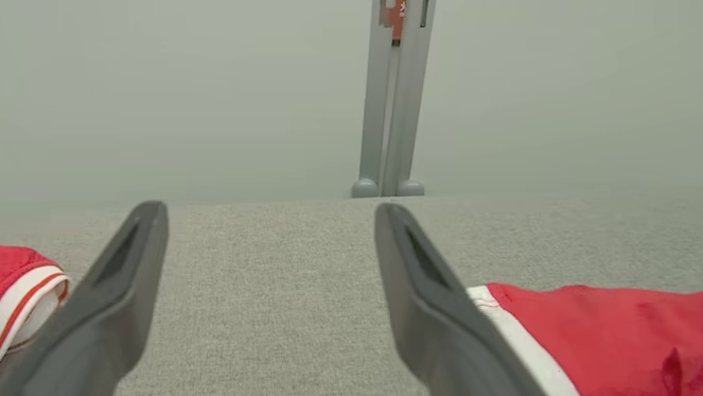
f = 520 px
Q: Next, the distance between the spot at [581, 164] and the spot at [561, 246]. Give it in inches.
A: I'd say 19.0in.
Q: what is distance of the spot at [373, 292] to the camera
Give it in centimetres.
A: That's 34.4cm.
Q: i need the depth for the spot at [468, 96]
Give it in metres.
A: 0.764m.
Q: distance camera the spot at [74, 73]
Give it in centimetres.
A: Maybe 63.4cm.
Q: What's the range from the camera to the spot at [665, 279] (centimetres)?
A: Looks like 38.7cm.
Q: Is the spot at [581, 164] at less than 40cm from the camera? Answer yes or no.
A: No
